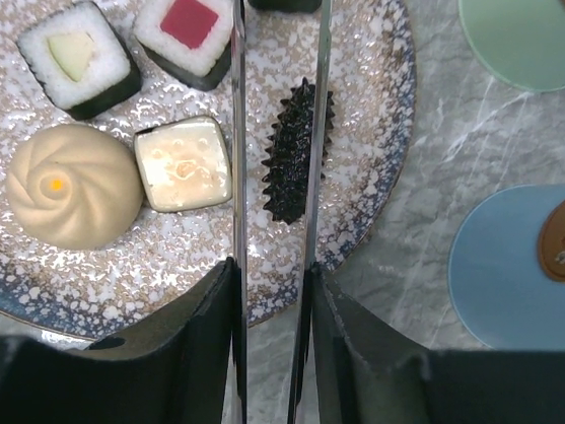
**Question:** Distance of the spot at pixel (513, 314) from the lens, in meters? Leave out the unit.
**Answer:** 0.17

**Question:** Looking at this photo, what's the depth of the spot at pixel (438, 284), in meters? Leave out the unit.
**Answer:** 0.24

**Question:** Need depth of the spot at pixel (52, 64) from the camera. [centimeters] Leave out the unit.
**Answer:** 18

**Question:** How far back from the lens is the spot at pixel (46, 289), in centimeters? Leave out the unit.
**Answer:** 20

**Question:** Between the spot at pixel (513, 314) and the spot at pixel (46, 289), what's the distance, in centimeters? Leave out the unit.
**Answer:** 23

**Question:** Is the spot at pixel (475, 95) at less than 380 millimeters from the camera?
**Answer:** yes

